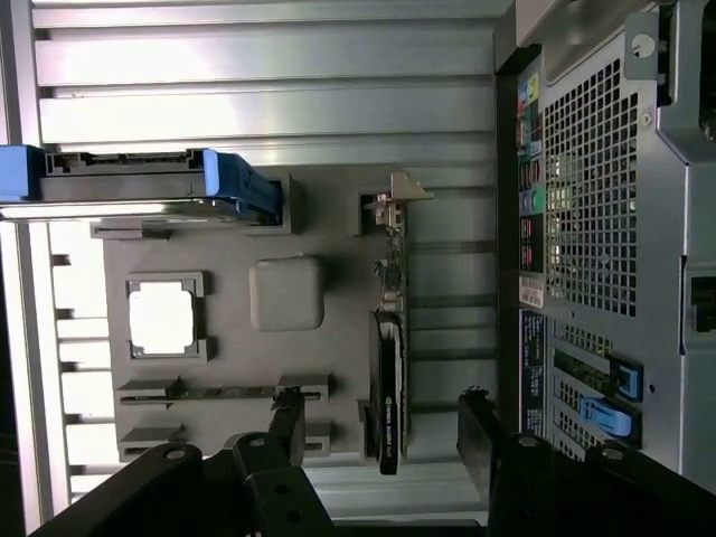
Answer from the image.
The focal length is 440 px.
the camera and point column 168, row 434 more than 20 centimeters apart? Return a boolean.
true

